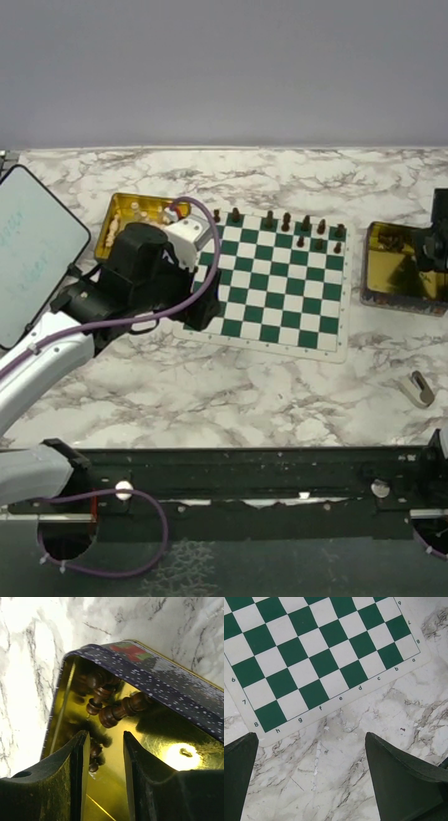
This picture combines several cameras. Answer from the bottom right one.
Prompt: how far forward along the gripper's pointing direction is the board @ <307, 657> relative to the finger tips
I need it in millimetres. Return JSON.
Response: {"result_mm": 189}

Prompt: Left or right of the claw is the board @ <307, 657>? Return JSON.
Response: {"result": "left"}

